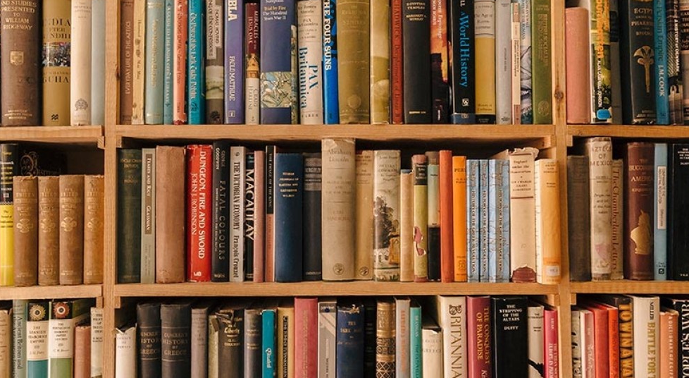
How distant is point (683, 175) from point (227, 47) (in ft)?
3.05

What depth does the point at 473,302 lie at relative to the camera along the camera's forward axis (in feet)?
3.92

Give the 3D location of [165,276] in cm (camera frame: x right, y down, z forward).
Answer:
(-35, 17, 119)

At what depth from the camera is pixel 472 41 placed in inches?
47.7

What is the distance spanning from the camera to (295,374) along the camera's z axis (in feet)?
3.94

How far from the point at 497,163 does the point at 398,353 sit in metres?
0.42

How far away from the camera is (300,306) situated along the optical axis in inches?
47.3

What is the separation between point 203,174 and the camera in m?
1.21

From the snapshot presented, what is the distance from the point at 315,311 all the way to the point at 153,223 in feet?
1.20

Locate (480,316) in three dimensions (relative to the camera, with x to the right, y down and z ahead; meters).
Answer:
(0.27, 0.25, 1.20)

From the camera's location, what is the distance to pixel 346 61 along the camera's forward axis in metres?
1.21

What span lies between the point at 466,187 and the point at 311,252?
1.09 ft

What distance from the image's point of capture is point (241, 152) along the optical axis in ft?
3.99

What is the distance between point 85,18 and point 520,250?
0.97 metres

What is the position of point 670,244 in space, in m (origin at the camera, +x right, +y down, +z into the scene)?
(0.64, 0.11, 1.20)

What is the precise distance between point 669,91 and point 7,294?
4.43 feet

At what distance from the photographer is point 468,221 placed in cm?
120

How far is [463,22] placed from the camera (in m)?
1.20
